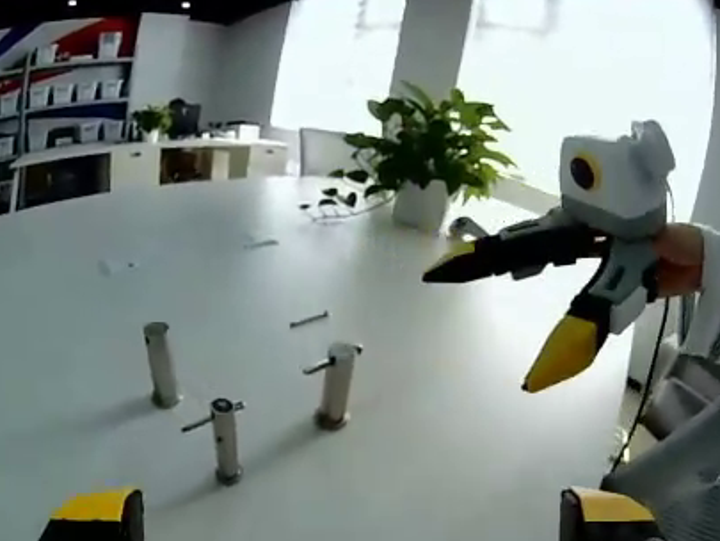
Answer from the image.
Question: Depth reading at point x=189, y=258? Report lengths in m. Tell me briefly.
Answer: The camera is separated from point x=189, y=258 by 0.519 m.

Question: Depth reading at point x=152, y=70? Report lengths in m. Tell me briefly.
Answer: The camera is separated from point x=152, y=70 by 4.085 m.

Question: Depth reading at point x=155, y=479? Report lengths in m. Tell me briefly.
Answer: The camera is separated from point x=155, y=479 by 0.186 m.

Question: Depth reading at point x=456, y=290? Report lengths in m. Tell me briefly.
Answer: The camera is separated from point x=456, y=290 by 0.575 m.

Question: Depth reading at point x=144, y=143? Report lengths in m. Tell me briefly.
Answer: The camera is separated from point x=144, y=143 by 2.573 m.

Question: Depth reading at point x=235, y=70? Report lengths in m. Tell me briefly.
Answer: The camera is separated from point x=235, y=70 by 4.560 m.

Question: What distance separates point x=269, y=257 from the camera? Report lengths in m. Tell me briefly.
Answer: The z-distance from the camera to point x=269, y=257 is 0.566 m.

